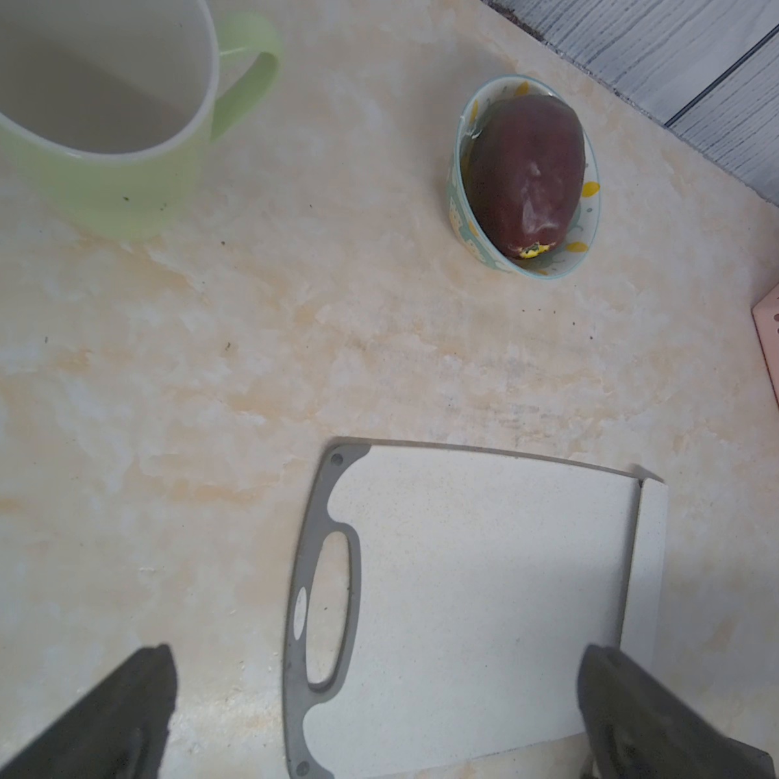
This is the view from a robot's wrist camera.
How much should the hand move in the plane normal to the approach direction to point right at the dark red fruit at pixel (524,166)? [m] It's 0.097 m to the right and 0.090 m up in the gripper's frame.
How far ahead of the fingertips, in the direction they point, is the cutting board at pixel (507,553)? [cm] Approx. 18.8 cm.
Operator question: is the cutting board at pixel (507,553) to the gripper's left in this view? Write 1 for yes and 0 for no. 0
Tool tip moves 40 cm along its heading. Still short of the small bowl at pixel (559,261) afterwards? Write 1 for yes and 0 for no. 0
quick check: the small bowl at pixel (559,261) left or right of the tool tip For the small bowl at pixel (559,261), it's right.
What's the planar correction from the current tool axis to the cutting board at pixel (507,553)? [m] To center the cutting board at pixel (507,553) on the tool axis, the gripper moves 0.113 m to the right and 0.157 m down.
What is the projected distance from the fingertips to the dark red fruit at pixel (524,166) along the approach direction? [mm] Something like 225 mm.
